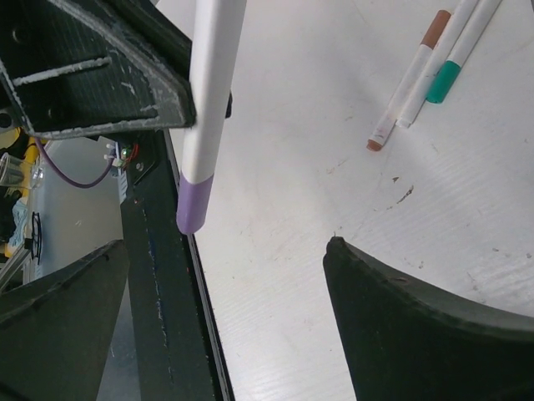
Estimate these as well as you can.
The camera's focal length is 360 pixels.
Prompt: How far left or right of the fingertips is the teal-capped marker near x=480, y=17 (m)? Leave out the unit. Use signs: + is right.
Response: +0.192

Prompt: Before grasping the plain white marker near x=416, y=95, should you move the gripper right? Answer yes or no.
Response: Yes.

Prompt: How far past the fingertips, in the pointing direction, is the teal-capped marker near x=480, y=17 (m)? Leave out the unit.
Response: 0.201

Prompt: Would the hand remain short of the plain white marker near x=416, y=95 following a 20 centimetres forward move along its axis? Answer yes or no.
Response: No.

